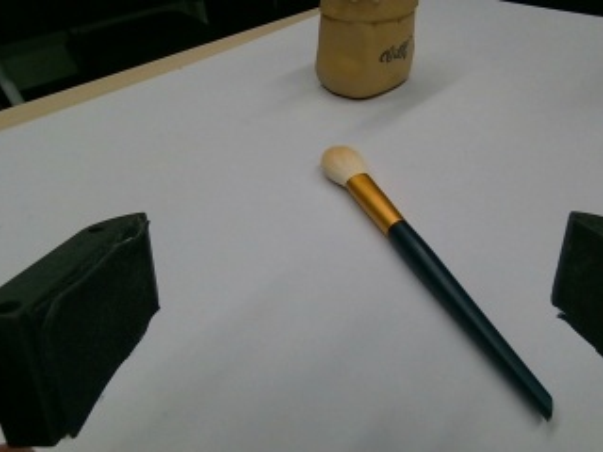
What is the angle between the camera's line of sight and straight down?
48°
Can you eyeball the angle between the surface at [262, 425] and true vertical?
90°
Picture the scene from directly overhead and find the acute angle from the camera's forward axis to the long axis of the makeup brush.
21°
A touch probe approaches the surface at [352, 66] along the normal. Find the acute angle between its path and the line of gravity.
82°
